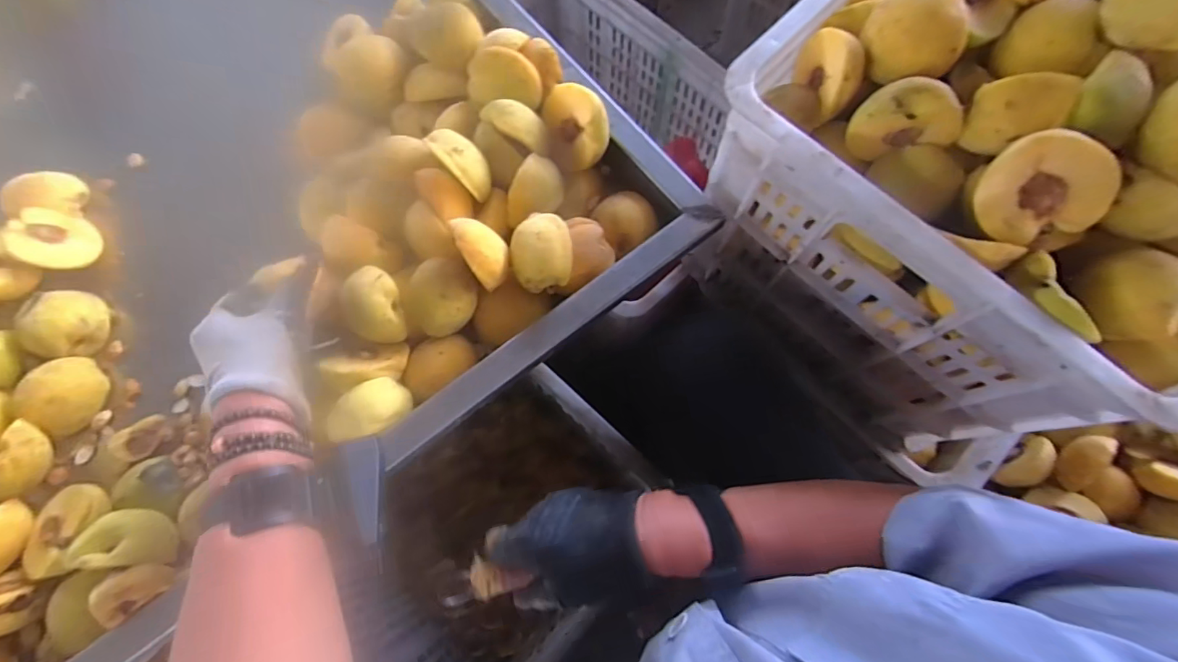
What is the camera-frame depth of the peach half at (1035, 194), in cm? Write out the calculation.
Opposite edges: (968, 185), (1121, 185)
True span across the view: about 9.3 cm
Span in the image = 1121 - 968 = 153 px
Focal length: about 510 px
Distance = focal length * true span / span in the image = 510 * 9.3 / 153 = 31.0 cm
